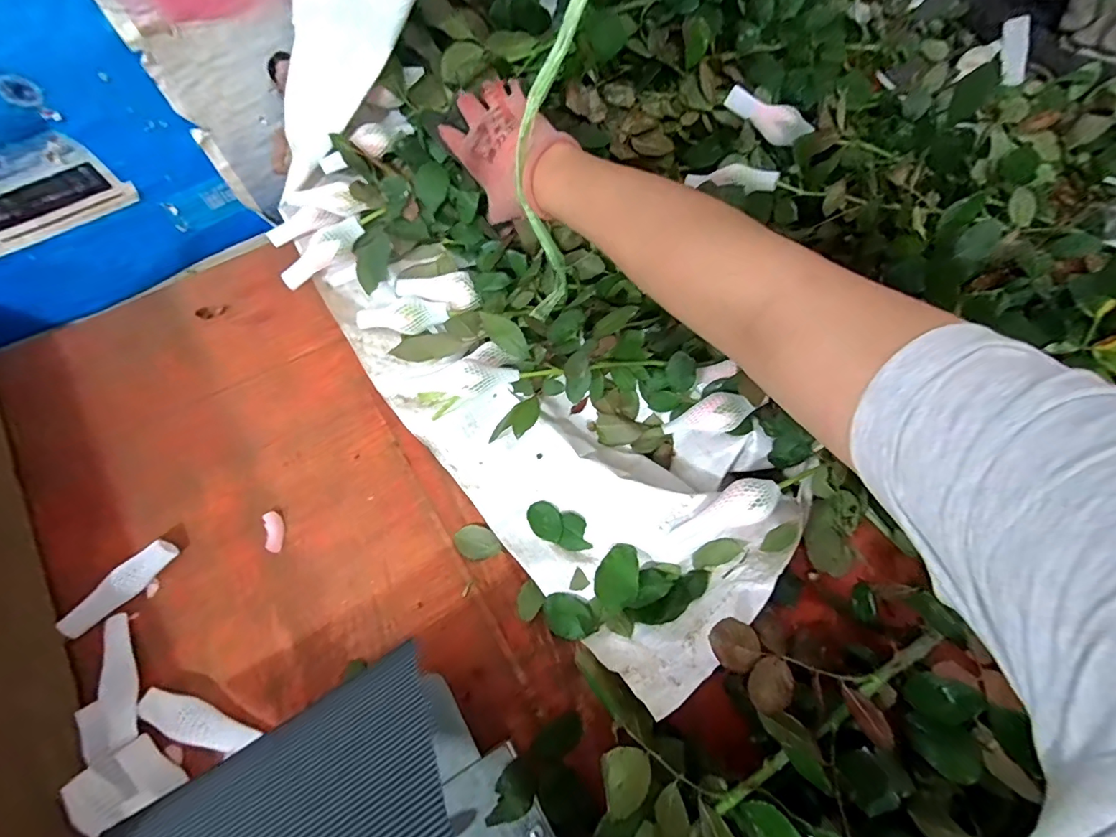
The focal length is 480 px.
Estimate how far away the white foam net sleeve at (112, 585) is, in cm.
40.7
